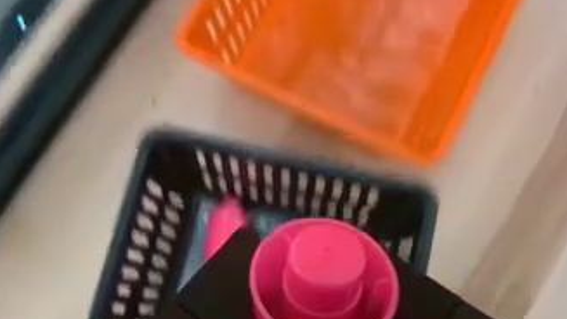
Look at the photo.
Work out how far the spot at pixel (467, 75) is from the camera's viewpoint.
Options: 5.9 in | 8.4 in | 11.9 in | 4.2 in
8.4 in

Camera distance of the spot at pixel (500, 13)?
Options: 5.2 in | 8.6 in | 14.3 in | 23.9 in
8.6 in

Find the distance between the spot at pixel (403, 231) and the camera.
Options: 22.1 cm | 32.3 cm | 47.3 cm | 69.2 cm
22.1 cm

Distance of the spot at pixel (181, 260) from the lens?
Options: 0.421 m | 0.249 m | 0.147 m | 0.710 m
0.249 m

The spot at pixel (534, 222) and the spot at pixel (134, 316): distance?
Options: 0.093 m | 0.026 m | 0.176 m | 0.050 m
0.176 m

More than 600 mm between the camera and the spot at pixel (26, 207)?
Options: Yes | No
No

